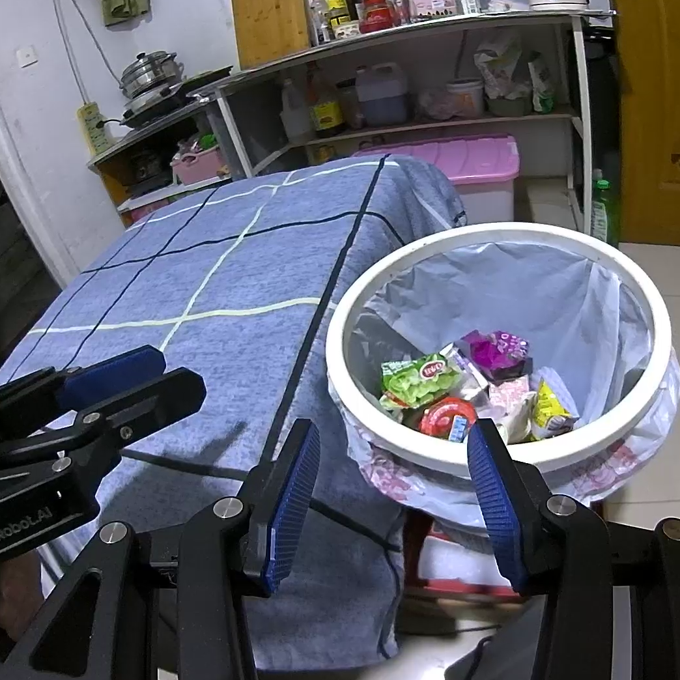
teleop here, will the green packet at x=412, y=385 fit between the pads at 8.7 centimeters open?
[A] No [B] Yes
B
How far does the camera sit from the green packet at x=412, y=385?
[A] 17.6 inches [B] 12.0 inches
B
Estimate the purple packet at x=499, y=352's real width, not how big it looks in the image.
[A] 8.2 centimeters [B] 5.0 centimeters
B
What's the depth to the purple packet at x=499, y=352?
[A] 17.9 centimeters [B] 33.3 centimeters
B
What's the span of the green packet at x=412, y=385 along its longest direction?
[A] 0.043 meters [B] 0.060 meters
B
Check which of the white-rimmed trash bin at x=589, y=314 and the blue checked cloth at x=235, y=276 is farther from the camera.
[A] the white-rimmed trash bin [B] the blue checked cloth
B
